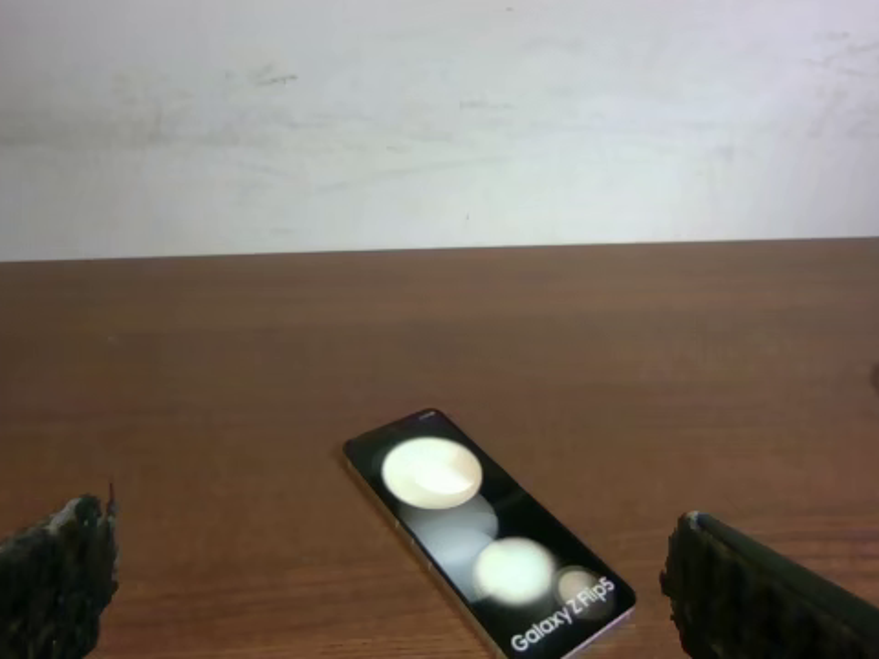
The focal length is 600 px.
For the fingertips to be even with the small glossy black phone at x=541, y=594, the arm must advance 12 centimeters.
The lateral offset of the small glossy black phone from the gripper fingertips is 7 centimeters right.
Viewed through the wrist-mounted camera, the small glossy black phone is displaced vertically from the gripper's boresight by 16 centimeters down.
